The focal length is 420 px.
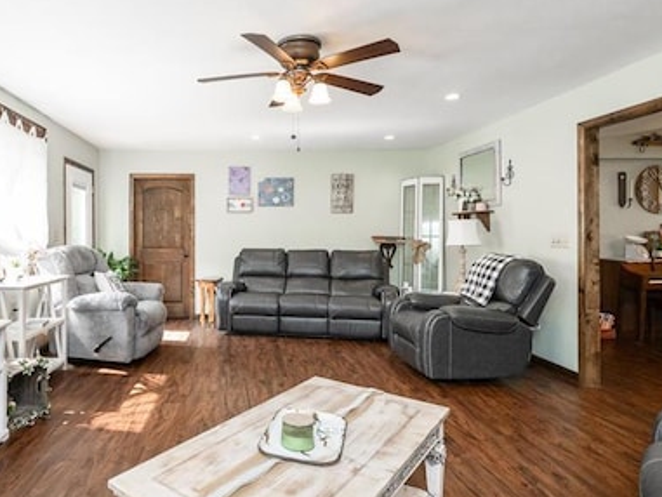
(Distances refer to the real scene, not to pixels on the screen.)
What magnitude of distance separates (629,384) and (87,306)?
4499 mm

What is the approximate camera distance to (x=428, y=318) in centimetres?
364

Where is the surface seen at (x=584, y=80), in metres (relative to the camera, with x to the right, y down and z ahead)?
(1.90, -1.30, 3.70)

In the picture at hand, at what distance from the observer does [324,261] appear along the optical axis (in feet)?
18.2

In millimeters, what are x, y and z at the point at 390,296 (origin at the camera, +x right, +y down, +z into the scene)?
(585, 530, 4886)

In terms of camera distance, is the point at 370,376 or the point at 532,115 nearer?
the point at 370,376

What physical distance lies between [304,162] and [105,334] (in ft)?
12.1

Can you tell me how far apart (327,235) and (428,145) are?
1.82m

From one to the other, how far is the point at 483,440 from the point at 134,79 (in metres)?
3.39

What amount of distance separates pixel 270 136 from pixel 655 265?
4709 mm

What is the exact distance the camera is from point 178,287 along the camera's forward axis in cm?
581

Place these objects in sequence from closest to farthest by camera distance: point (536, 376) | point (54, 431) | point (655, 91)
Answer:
point (54, 431) < point (655, 91) < point (536, 376)

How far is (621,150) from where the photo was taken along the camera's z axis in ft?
19.3

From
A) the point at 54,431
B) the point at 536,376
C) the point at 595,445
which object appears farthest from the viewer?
the point at 536,376

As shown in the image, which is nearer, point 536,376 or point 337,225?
point 536,376

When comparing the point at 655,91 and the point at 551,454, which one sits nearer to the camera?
the point at 551,454

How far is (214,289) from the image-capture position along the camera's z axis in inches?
217

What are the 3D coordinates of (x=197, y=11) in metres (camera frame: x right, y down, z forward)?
(-0.72, -1.25, 2.15)

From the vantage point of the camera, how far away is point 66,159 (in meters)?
4.35

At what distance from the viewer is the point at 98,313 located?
338 centimetres

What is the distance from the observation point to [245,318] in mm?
4833

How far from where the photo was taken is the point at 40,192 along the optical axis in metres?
3.65

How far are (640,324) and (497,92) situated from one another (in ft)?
11.2
